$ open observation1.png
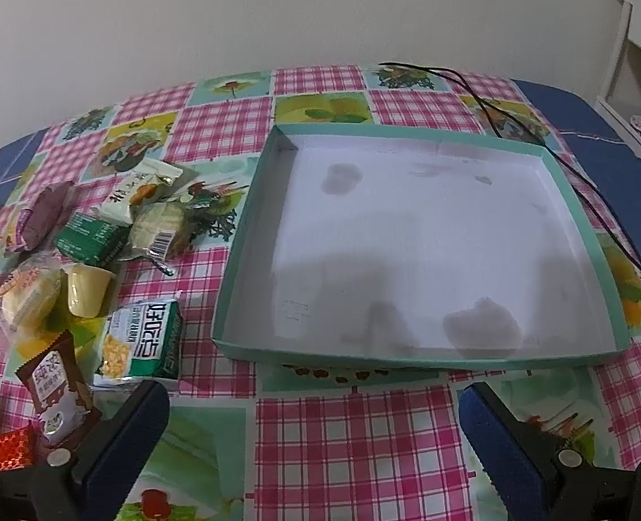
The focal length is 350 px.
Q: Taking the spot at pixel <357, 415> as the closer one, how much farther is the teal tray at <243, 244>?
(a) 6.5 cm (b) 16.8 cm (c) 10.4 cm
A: (a) 6.5 cm
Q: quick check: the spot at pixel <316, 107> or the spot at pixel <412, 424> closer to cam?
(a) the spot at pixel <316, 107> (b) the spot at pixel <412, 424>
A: (b) the spot at pixel <412, 424>
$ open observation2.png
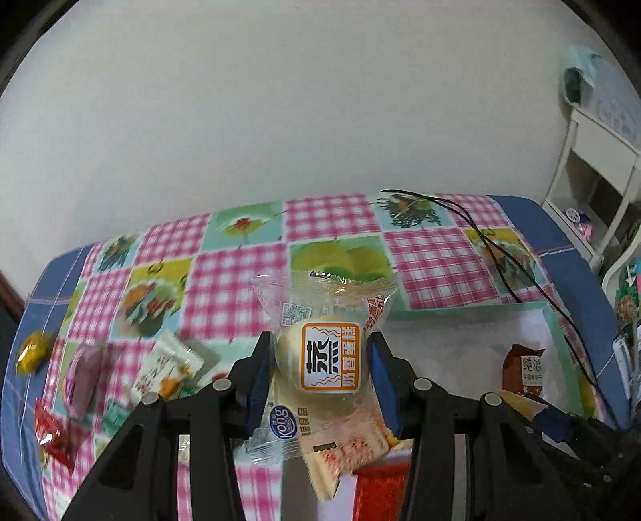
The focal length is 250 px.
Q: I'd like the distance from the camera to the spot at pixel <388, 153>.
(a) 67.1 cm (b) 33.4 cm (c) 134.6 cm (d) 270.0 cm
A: (b) 33.4 cm
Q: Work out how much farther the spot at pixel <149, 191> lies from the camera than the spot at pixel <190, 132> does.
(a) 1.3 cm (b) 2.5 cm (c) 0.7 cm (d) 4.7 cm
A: (d) 4.7 cm
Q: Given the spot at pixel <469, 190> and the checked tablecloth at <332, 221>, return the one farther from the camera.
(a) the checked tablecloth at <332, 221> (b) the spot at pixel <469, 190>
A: (b) the spot at pixel <469, 190>
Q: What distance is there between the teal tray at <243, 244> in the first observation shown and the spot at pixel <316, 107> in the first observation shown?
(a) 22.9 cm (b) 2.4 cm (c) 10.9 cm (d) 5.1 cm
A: (a) 22.9 cm
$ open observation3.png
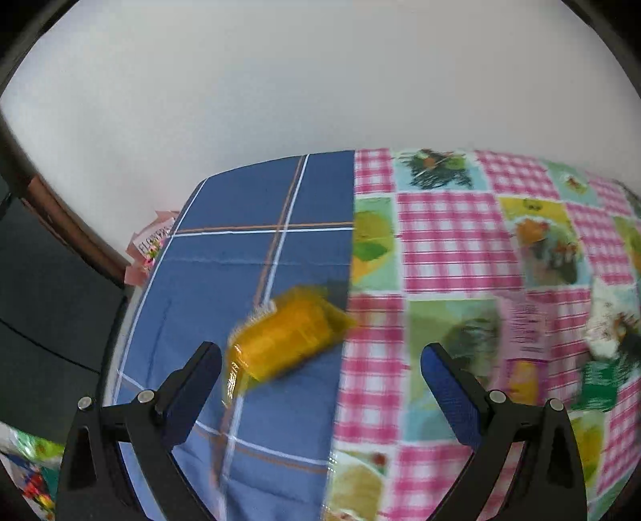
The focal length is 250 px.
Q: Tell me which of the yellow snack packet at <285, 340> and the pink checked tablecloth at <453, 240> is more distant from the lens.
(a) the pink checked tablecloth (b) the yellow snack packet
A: (a) the pink checked tablecloth
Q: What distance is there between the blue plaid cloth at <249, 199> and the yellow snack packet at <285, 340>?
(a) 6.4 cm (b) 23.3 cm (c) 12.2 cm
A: (b) 23.3 cm
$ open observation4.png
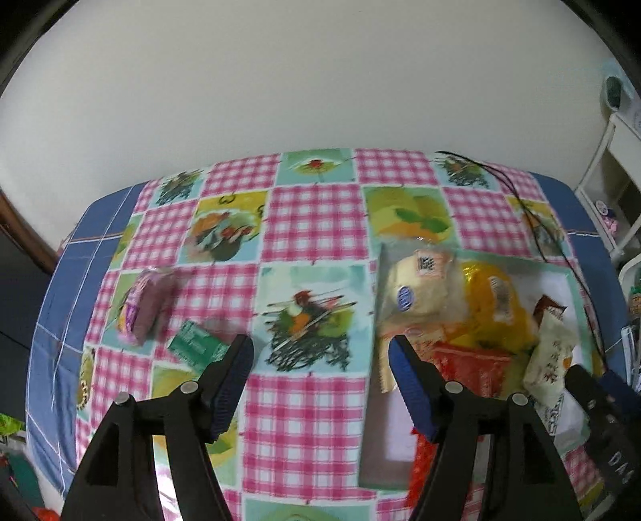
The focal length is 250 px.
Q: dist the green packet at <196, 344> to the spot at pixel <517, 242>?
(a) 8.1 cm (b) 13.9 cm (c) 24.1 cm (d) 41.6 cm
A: (d) 41.6 cm
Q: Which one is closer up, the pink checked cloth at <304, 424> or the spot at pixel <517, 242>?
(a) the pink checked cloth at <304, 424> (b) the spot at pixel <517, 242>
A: (a) the pink checked cloth at <304, 424>
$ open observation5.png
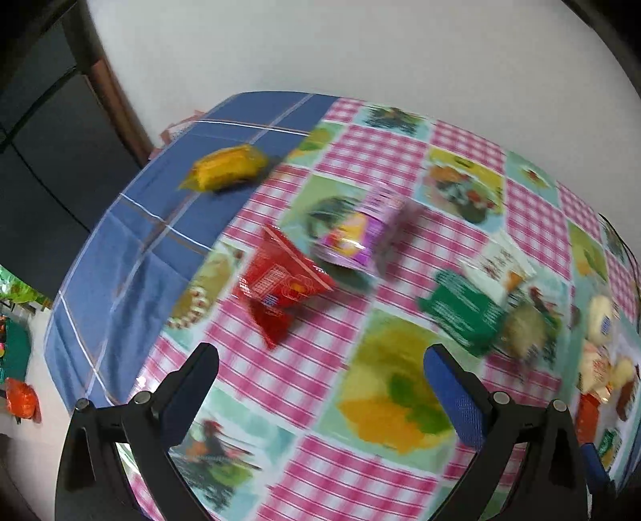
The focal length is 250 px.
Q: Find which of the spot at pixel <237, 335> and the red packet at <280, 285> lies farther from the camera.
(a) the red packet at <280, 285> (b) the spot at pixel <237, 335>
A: (b) the spot at pixel <237, 335>
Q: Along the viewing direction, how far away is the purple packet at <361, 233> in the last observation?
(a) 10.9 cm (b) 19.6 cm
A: (b) 19.6 cm
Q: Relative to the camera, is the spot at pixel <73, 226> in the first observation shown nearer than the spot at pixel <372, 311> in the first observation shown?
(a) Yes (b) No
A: (b) No
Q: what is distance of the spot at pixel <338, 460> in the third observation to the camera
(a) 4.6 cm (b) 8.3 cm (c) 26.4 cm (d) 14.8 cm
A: (d) 14.8 cm
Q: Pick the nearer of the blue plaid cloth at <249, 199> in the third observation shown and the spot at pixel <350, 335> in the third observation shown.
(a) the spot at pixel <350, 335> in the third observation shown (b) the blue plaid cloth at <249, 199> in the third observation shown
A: (a) the spot at pixel <350, 335> in the third observation shown
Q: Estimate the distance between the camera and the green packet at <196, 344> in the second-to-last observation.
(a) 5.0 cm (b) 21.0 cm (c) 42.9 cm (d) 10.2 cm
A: (b) 21.0 cm
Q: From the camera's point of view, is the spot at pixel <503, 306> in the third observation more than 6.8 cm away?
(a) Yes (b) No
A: (a) Yes
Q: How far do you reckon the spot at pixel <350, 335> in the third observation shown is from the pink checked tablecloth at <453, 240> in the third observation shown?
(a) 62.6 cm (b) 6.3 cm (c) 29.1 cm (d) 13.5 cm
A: (d) 13.5 cm
